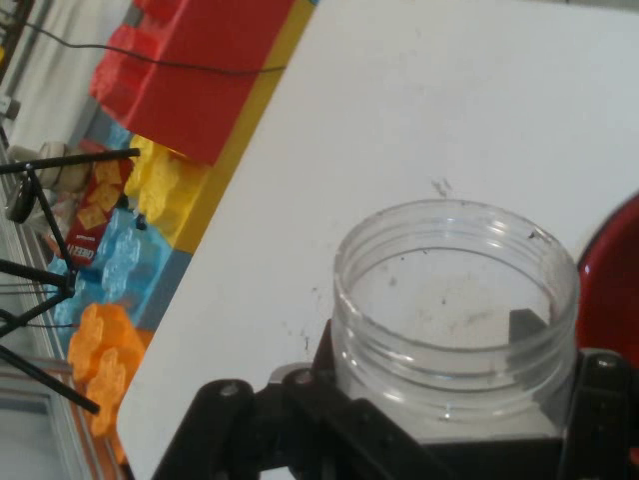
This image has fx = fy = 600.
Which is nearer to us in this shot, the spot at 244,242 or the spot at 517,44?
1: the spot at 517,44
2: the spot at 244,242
1
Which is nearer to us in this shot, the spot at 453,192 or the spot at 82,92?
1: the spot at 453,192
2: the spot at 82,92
1
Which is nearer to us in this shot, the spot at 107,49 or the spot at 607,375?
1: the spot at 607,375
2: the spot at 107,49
1
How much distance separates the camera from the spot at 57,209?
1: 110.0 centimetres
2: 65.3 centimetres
1
